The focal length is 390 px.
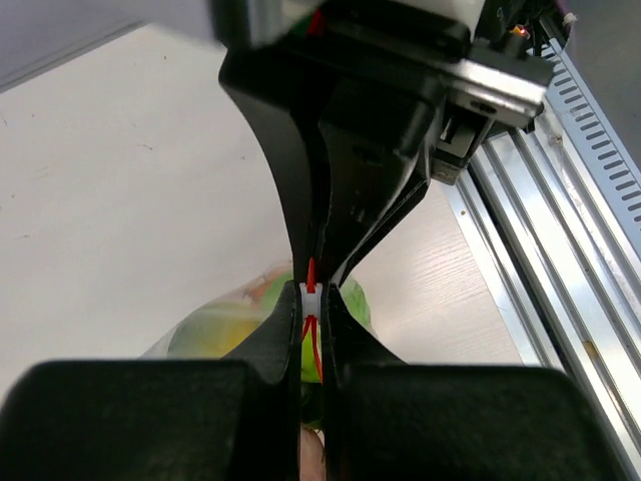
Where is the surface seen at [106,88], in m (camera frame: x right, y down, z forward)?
(-0.280, -0.202, 0.502)

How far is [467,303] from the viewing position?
14.75 inches

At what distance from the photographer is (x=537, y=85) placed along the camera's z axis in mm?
83

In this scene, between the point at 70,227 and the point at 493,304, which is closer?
the point at 493,304

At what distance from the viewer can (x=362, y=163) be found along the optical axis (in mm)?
96

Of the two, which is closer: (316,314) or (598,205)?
(316,314)

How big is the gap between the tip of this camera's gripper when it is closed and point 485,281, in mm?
277

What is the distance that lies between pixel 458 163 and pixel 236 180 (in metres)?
0.34

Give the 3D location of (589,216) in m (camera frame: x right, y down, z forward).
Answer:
(0.256, -0.026, 0.370)

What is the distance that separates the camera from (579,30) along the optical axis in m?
0.41

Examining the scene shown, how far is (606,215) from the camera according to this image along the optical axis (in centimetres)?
36.7

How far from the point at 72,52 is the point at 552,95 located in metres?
0.61

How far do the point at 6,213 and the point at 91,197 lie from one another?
12.1cm

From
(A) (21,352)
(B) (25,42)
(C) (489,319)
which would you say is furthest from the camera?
(B) (25,42)

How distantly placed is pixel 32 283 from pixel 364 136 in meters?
0.52

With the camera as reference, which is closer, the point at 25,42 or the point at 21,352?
the point at 21,352

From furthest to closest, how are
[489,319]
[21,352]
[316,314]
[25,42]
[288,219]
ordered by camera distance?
1. [25,42]
2. [21,352]
3. [489,319]
4. [288,219]
5. [316,314]

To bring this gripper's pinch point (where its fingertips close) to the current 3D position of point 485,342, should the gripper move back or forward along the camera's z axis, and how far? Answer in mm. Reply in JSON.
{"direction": "forward", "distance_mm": 216}

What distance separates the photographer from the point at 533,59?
3.36 inches

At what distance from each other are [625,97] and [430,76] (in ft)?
1.40

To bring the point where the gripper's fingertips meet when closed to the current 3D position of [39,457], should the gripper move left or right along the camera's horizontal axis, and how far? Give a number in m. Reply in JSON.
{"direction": "left", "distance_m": 0.019}

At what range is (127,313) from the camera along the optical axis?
1.423 feet

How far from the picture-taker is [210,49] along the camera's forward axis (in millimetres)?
487

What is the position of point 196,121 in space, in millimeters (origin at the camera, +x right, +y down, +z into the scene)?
(-151, -147, 468)

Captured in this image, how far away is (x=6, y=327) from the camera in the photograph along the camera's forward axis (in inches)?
17.96

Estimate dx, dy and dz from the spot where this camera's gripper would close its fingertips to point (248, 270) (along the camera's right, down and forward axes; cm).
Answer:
(-7.6, 0.8, 26.9)

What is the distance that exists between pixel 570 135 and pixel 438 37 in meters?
0.38
